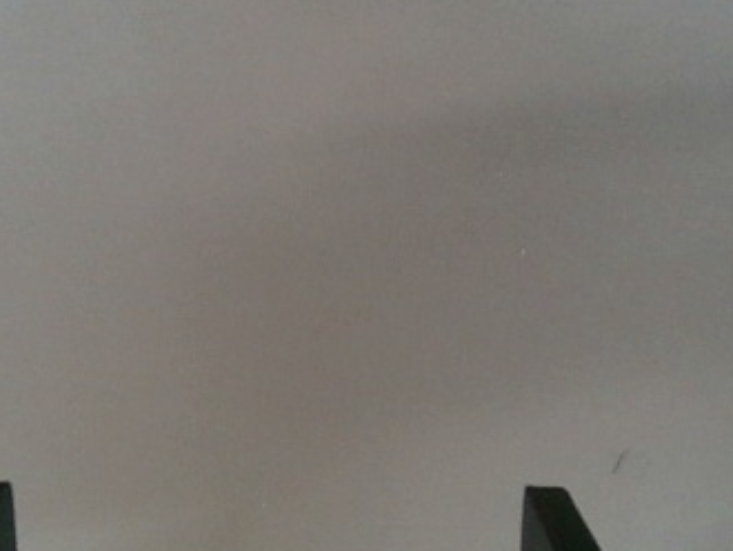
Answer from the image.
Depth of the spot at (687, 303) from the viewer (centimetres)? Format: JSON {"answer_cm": 57.2}
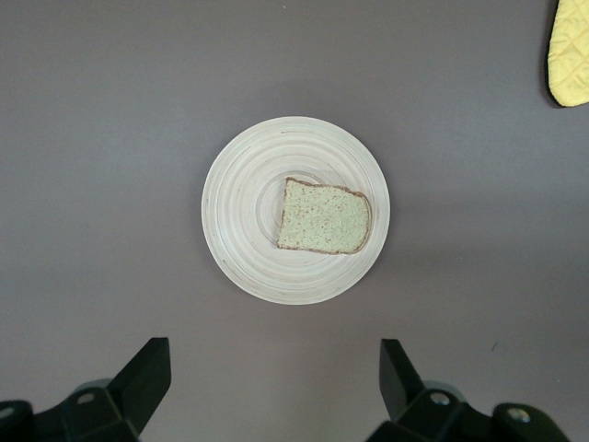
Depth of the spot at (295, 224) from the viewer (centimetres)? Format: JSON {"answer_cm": 57.5}
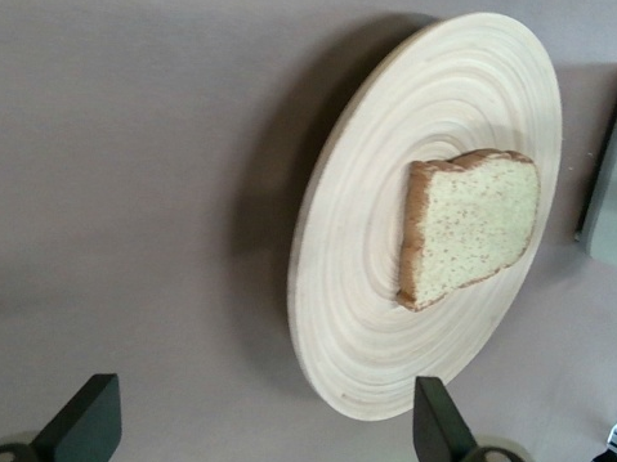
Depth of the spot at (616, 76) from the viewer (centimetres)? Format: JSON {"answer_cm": 56.8}
